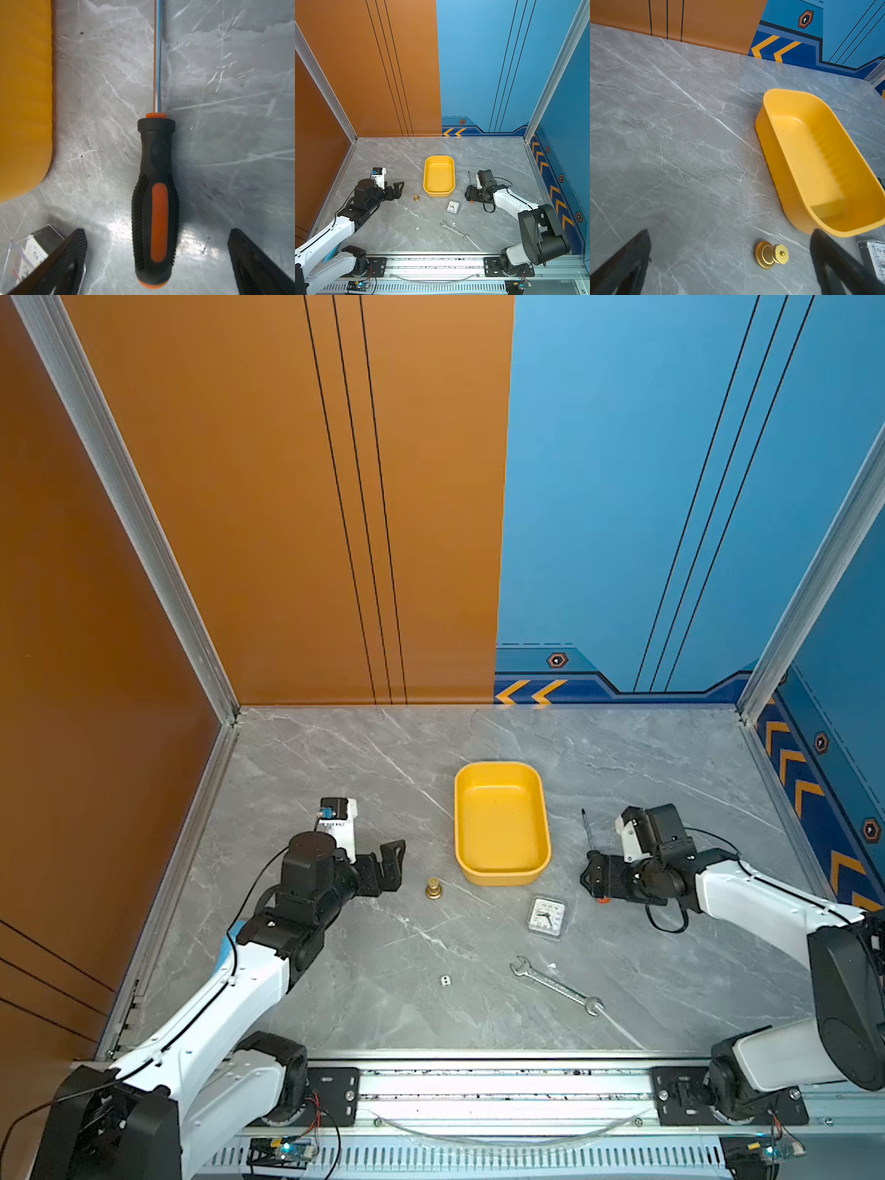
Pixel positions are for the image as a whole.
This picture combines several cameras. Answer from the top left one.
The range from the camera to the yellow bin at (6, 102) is 0.11 m.
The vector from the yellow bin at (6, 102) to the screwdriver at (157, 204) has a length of 0.11 m.
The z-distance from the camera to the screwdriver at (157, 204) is 0.10 m.
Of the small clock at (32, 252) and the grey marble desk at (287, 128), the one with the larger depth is the small clock.
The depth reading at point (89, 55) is 0.14 m.
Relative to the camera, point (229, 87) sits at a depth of 0.10 m.
